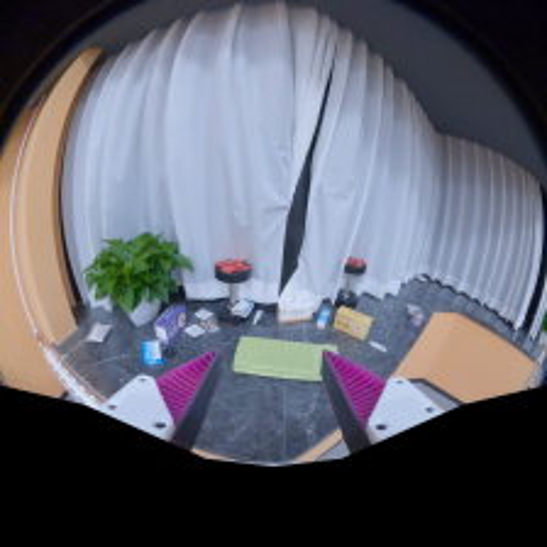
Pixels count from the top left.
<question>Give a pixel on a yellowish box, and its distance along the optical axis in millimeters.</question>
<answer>(355, 321), 910 mm</answer>
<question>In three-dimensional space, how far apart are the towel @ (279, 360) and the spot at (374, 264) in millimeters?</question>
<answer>Roughly 855 mm in a straight line.</answer>
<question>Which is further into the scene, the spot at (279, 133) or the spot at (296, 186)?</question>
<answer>The spot at (296, 186) is deeper.</answer>
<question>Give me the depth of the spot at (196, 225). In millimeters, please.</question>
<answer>Somewhere near 819 mm.</answer>
